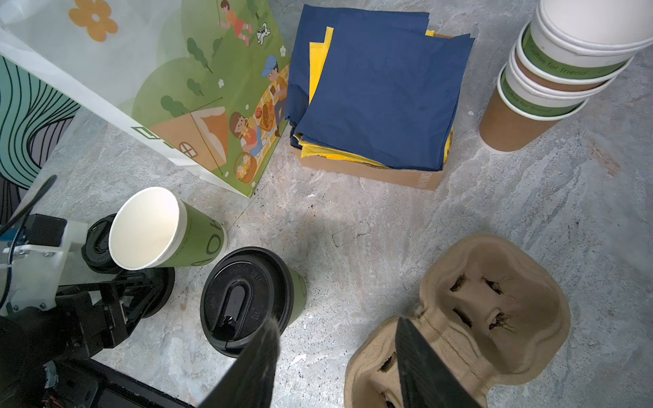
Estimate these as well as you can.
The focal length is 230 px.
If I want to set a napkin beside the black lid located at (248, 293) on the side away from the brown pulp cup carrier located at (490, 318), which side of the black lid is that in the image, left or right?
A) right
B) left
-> B
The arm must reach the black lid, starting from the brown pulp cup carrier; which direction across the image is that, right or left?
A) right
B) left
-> B
